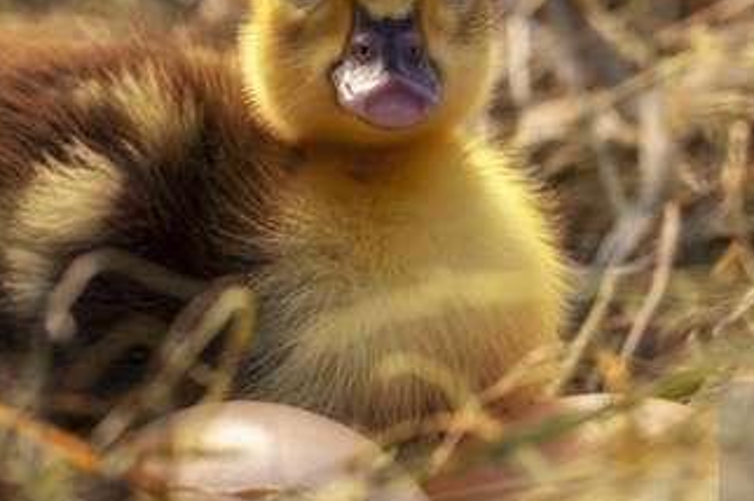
> The duckling at (x=223, y=169) or the eggshell at (x=270, y=476): which one is nearer the camera?
The eggshell
